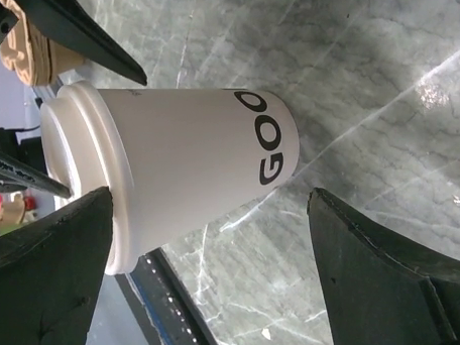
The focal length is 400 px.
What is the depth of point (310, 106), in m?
0.214
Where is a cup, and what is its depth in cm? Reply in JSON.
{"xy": [182, 157], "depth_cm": 16.9}
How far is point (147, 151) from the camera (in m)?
0.159
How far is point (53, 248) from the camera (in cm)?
9.6
